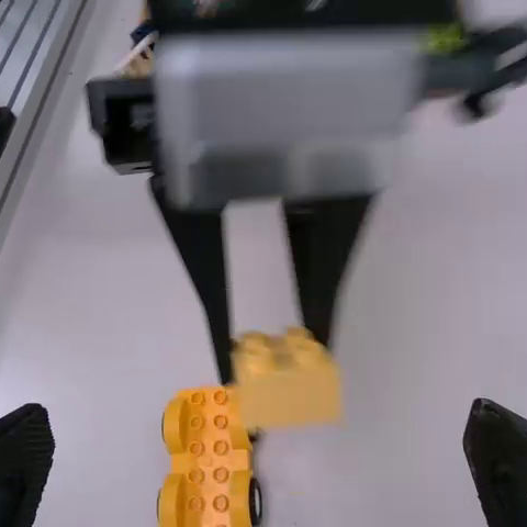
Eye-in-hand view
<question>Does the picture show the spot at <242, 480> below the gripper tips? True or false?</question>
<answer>true</answer>
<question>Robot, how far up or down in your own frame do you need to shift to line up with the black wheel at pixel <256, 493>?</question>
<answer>0.165 metres down</answer>
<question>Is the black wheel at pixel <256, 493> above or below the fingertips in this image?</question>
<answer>below</answer>
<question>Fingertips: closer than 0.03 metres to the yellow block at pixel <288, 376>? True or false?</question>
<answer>false</answer>
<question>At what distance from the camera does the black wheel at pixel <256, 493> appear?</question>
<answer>about 0.261 metres</answer>
